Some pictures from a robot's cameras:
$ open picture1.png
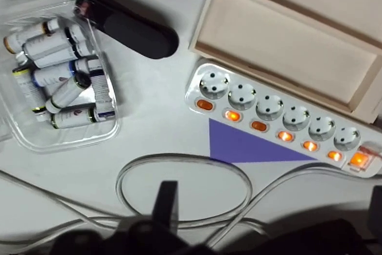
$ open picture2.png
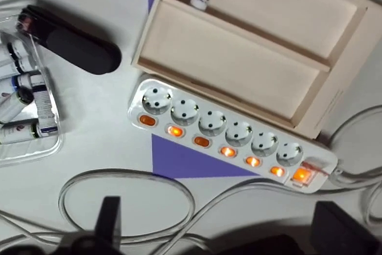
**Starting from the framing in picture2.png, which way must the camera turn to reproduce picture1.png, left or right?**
left

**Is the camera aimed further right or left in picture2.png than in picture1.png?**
right

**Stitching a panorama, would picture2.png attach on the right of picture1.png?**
yes

